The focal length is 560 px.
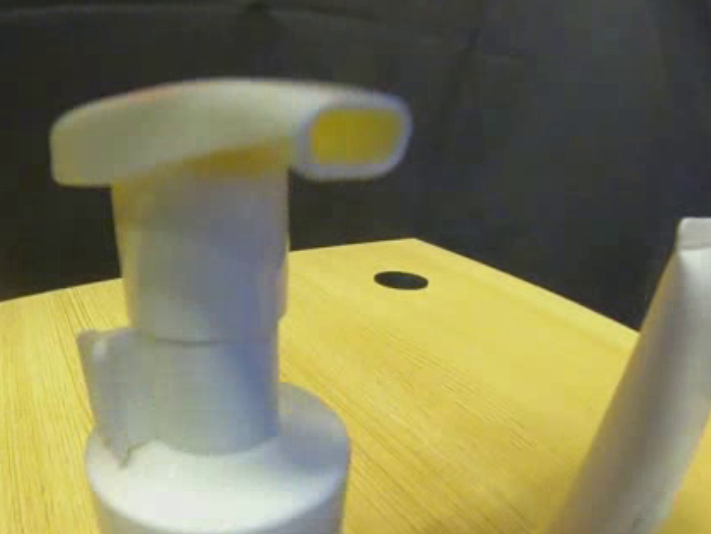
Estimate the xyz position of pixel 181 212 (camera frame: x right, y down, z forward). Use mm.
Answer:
(-21, -8, 67)

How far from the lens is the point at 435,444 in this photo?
0.29 meters

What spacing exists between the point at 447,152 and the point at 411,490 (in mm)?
560

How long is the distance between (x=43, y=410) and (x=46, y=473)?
0.238 feet

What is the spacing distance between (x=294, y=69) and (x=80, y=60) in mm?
217

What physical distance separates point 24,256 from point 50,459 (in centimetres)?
30.0

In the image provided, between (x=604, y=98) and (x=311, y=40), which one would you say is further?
(x=604, y=98)

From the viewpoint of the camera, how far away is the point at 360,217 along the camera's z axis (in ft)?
2.24

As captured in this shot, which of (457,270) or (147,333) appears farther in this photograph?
(457,270)

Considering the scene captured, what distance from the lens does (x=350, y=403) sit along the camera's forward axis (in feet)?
1.08

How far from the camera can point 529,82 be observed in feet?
2.47

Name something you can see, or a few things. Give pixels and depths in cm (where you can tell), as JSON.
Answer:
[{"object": "white squeeze tube", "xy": [628, 456]}, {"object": "white pump bottle", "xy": [219, 463], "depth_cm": 7.7}]

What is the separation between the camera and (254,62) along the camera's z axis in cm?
52.9

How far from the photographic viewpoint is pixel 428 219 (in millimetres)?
743

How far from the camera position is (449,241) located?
77.8cm

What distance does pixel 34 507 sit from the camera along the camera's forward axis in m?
0.21

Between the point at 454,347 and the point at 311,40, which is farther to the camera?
the point at 311,40

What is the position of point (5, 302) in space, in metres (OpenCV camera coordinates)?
(-0.346, 0.024, 0.469)
